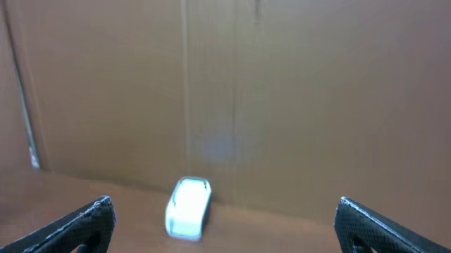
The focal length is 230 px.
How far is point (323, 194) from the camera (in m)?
0.581
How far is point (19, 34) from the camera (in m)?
0.791
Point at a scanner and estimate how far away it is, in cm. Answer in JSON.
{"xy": [189, 208], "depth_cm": 55.2}
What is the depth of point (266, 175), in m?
0.624
